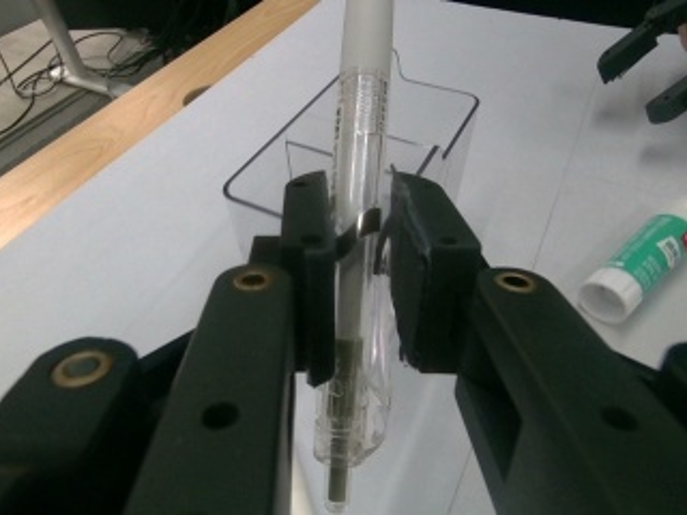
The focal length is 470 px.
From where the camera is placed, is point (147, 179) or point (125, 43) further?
point (125, 43)

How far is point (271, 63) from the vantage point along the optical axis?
438mm

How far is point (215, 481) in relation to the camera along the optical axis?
0.154ft

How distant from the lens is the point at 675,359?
67 millimetres

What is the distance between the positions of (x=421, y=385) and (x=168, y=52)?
1.916 metres

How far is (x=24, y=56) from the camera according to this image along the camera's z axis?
1.816 meters

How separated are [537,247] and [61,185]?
350 millimetres

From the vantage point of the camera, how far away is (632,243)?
250 millimetres

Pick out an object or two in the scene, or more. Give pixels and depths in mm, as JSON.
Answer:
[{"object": "pen", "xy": [359, 162], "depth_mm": 96}]

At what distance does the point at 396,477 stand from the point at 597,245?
0.181 metres

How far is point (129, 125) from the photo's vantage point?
41.2 centimetres

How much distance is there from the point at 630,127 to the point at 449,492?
30.7 centimetres

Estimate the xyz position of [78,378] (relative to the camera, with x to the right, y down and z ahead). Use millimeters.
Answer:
(-35, 16, 60)

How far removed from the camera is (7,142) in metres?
1.447

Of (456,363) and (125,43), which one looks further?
(125,43)

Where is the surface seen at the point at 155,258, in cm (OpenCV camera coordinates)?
(-11.5, 0.1, 27.9)

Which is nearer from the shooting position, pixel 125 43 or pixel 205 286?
pixel 205 286

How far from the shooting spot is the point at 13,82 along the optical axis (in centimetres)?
168.8
